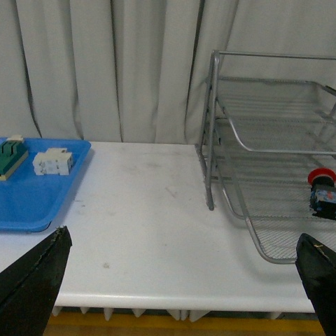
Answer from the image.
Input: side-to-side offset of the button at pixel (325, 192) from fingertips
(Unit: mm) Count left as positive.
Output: -230
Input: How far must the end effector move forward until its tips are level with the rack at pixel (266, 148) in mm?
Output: 296
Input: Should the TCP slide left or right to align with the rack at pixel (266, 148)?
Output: right
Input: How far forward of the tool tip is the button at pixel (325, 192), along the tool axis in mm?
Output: 240
